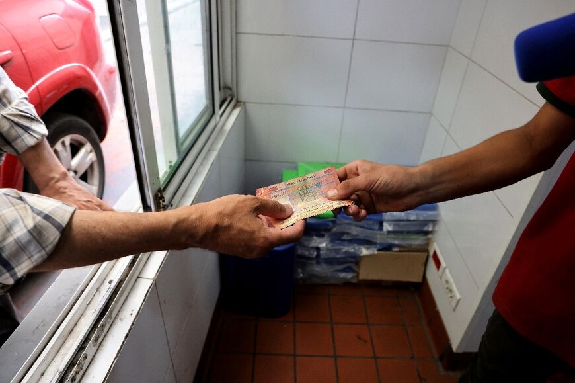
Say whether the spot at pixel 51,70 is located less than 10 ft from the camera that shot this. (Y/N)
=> Y.
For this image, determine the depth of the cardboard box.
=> 5.9 ft.
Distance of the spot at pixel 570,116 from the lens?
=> 2.9 ft.
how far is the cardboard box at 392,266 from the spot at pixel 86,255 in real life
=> 4.4 ft.
